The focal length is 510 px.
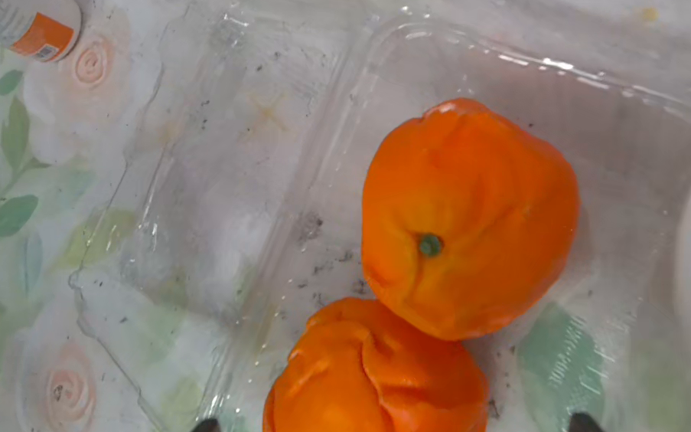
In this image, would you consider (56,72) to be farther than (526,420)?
Yes

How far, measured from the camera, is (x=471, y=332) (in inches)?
6.37

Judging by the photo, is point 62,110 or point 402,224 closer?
point 402,224

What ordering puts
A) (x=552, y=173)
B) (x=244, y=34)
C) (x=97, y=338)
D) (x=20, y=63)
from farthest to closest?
(x=20, y=63) > (x=97, y=338) > (x=244, y=34) > (x=552, y=173)

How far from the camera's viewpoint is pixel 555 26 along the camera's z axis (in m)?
0.20

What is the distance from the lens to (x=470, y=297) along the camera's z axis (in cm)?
15.4

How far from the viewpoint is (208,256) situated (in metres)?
0.27

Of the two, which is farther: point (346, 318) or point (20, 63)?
point (20, 63)

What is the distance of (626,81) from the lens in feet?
0.62

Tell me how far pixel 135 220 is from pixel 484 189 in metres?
0.21

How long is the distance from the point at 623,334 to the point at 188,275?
19.6cm

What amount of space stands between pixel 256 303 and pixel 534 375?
12.5cm

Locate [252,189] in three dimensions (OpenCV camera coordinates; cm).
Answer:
(-4.4, -1.3, 25.8)

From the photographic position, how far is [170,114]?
28.6 centimetres

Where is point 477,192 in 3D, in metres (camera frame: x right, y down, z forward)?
(0.039, -0.007, 0.148)

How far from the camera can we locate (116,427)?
10.97 inches

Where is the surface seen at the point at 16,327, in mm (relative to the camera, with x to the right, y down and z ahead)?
(-182, 55, 317)

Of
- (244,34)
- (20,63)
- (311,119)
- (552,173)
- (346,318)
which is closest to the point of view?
(552,173)

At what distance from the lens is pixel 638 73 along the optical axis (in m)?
0.19

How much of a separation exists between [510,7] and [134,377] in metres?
0.24

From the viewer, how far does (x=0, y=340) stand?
0.32 meters

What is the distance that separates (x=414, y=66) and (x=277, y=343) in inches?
5.19

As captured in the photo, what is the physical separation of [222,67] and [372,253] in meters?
0.15
